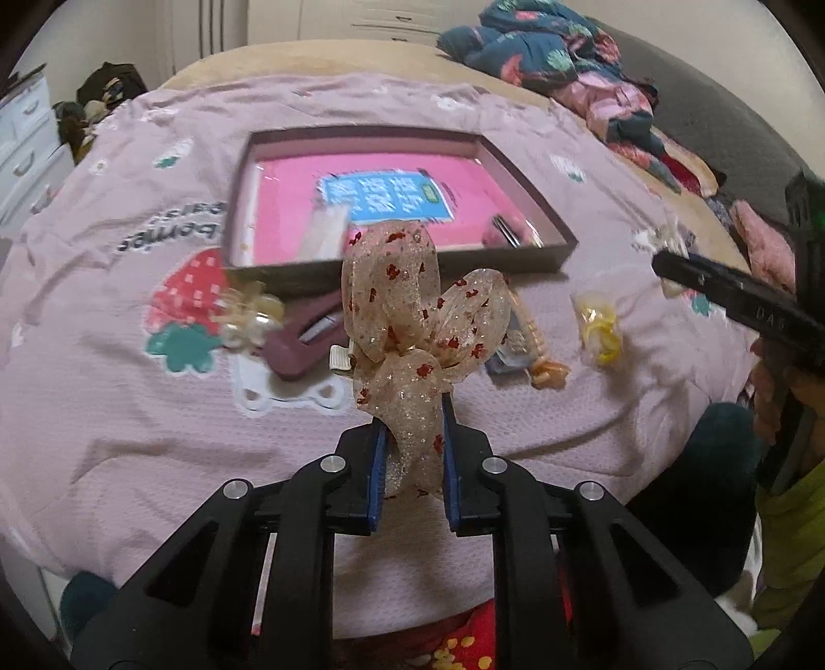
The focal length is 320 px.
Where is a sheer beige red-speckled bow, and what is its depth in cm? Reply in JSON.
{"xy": [419, 340], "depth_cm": 11.2}
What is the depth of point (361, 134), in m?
0.330
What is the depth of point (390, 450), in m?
0.102
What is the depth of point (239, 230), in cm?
22.7
